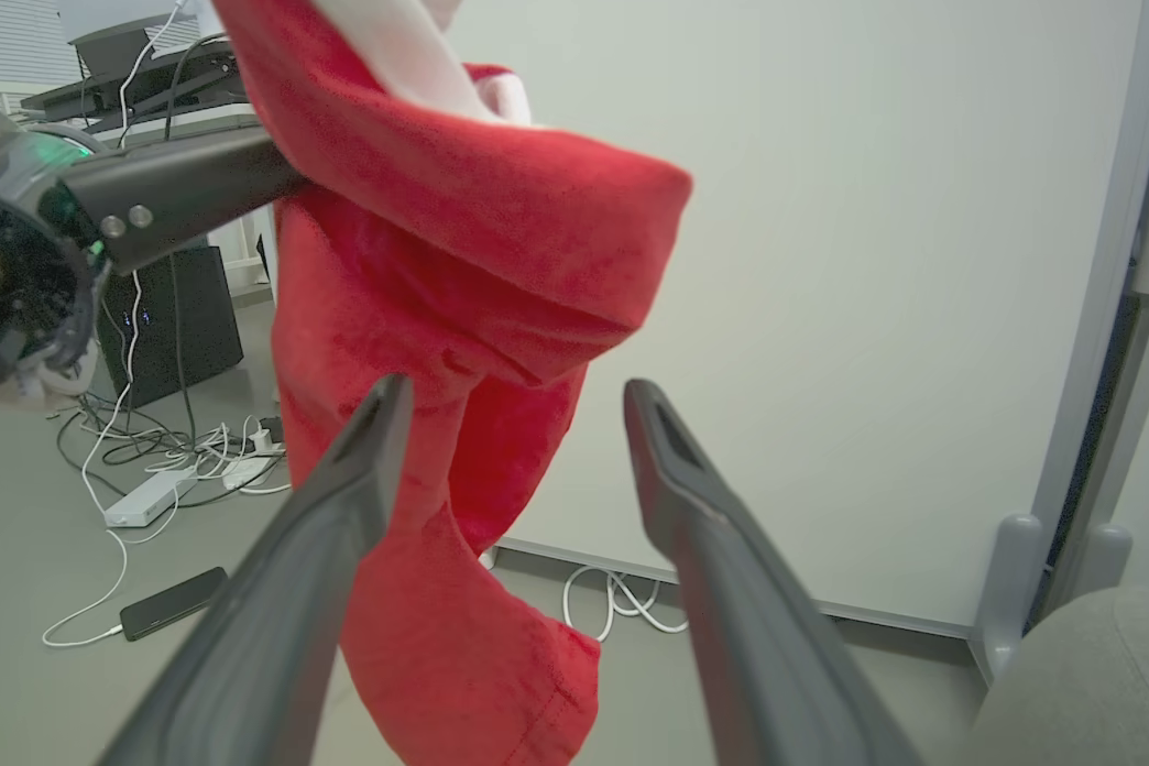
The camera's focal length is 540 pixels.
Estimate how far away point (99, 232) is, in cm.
11.6
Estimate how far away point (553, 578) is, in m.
0.882
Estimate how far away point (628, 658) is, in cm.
72.4
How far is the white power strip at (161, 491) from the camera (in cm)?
113.8
